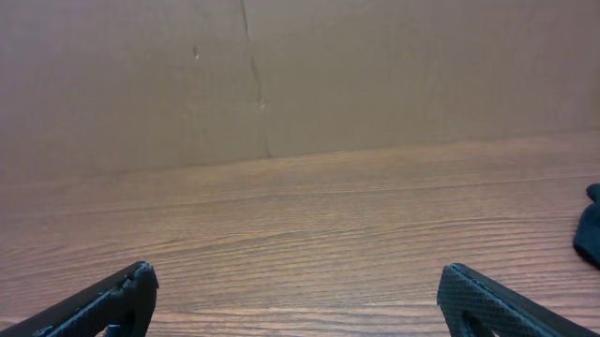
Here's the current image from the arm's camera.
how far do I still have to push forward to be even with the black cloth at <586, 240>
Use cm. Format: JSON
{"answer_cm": 19.1}

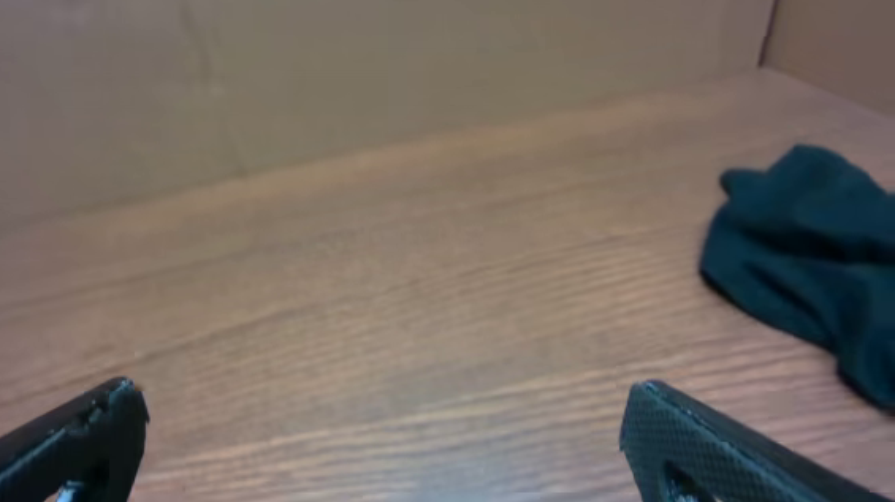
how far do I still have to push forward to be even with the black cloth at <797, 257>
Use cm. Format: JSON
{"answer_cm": 25.0}

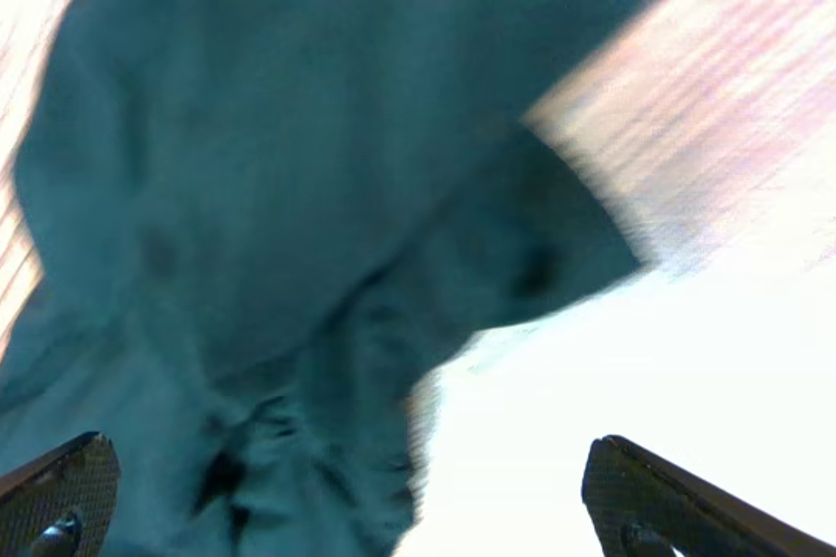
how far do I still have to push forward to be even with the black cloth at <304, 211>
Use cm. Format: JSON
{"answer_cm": 11.1}

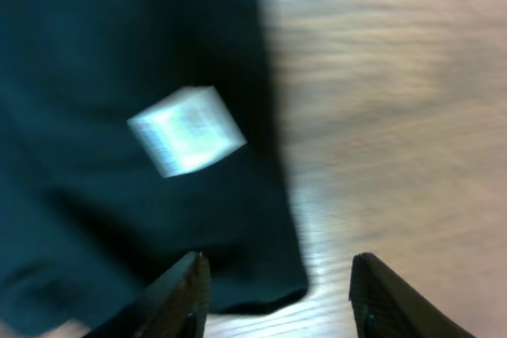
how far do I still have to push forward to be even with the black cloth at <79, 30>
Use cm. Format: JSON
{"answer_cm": 10.8}

